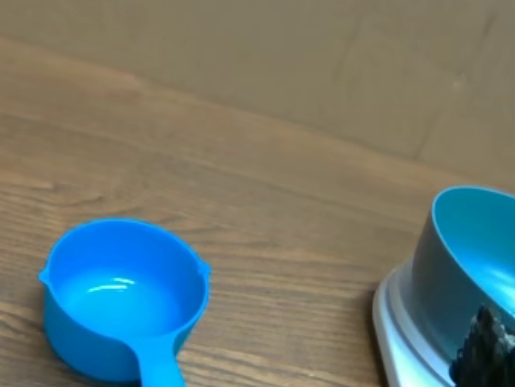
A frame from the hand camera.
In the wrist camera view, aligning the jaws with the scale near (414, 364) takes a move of 0.114m right and 0.178m down.
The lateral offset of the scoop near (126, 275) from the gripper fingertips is 0.067m left.
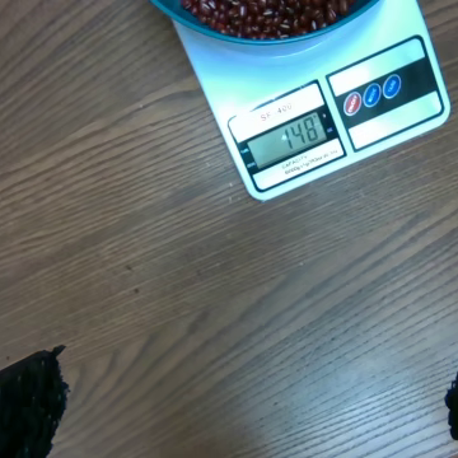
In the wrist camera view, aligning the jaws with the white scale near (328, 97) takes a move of 0.043m right and 0.030m up.
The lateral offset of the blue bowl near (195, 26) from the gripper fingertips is 0.040m left.
